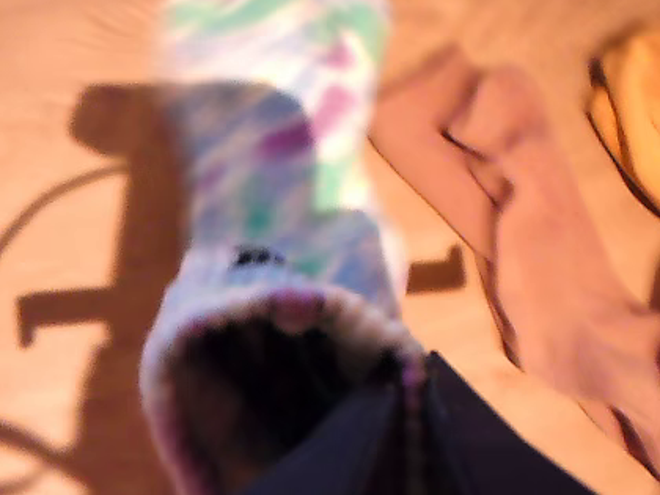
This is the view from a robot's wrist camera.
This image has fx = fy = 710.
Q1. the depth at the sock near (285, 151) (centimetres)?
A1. 29.5 centimetres

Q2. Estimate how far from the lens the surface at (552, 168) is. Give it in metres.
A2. 0.362 metres

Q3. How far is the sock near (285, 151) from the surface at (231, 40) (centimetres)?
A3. 6.0 centimetres

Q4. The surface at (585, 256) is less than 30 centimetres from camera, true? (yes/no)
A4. No

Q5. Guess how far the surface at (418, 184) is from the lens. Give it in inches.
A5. 13.7 inches

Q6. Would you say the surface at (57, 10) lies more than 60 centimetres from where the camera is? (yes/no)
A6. No

